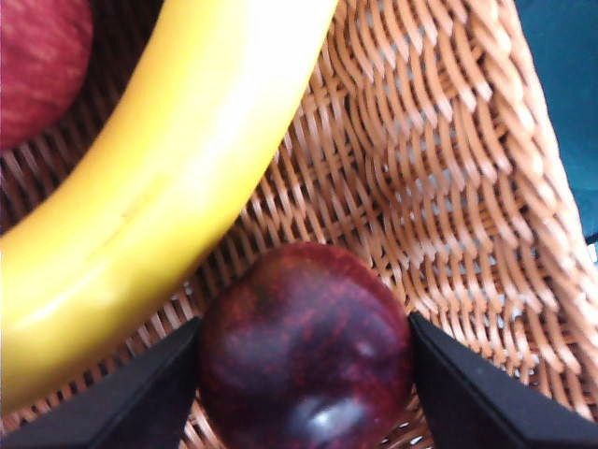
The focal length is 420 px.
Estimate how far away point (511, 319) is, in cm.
12.9
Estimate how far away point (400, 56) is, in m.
0.13
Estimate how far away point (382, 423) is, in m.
0.10
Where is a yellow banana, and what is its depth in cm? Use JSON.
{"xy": [168, 187], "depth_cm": 10.3}
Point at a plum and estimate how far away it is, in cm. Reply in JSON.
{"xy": [304, 346], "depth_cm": 9.7}
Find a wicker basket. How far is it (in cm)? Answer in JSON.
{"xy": [448, 187], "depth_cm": 12.9}
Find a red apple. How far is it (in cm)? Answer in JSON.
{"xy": [37, 65], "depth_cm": 9.7}
